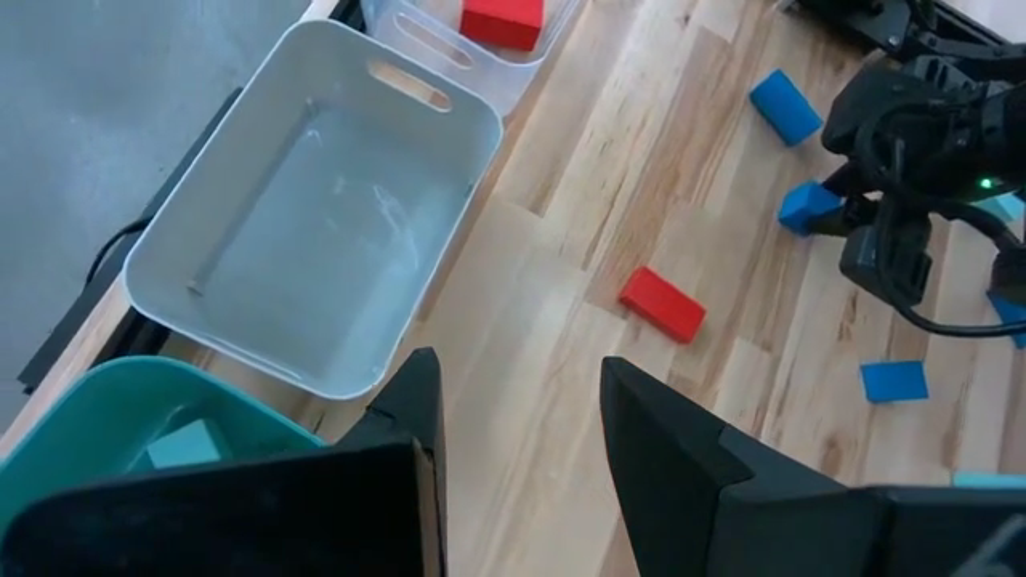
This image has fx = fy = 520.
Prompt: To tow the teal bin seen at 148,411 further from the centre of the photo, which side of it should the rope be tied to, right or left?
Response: left

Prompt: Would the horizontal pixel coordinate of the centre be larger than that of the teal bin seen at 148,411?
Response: yes

